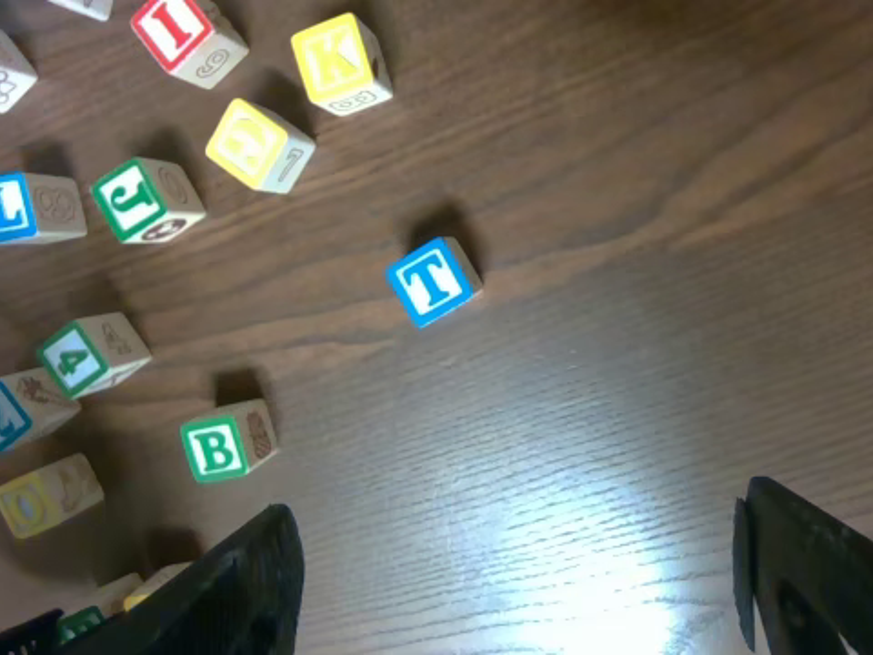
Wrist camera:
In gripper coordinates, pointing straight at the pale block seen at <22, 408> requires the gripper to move down.
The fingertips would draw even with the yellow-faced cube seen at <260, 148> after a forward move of 19.6 centimetres.
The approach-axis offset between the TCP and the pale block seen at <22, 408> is 17.6 centimetres.
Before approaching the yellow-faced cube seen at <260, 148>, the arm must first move 10.8 centimetres to the left and 3.4 centimetres up.
